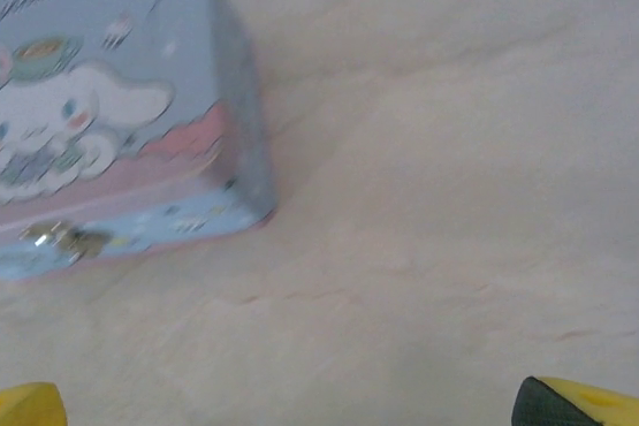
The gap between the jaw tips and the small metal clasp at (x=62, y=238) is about 5.8 inches.
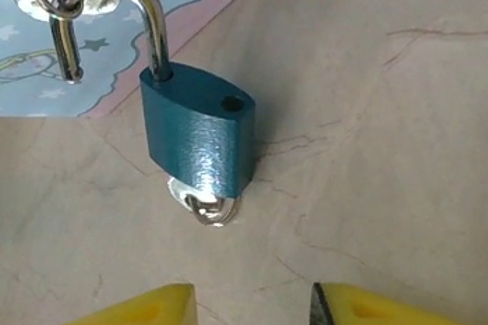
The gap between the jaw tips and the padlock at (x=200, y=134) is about 1.4 inches.
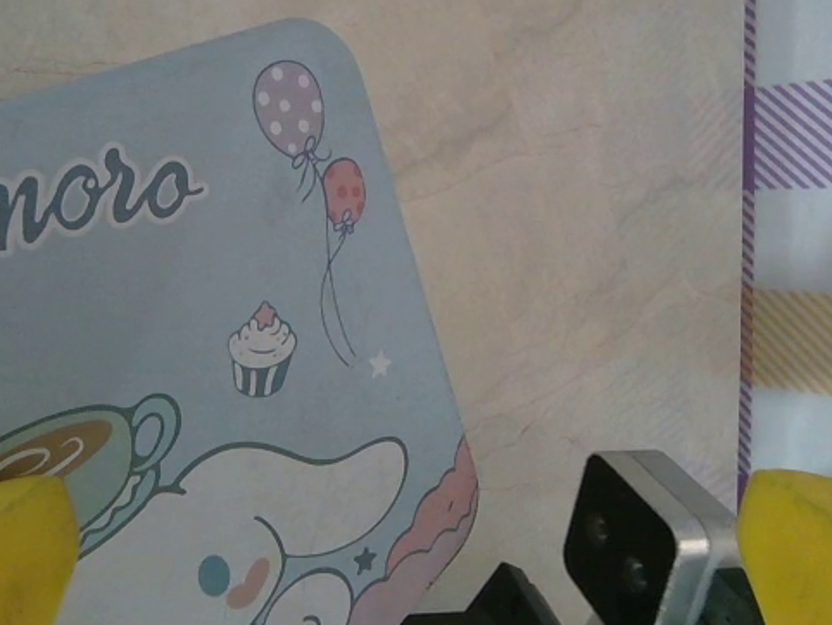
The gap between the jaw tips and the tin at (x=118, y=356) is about 1.9 inches.
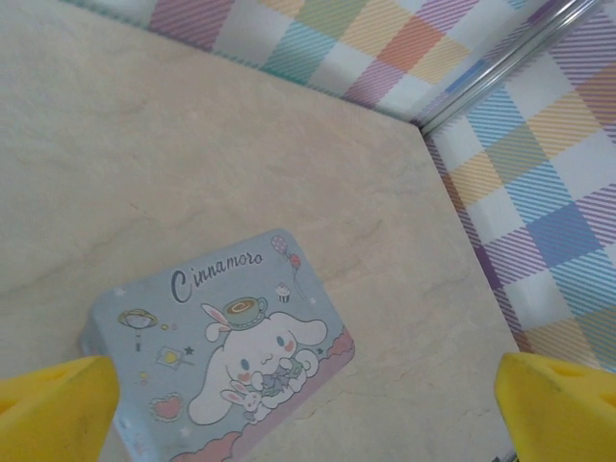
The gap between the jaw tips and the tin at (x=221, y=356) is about 6.9 inches.
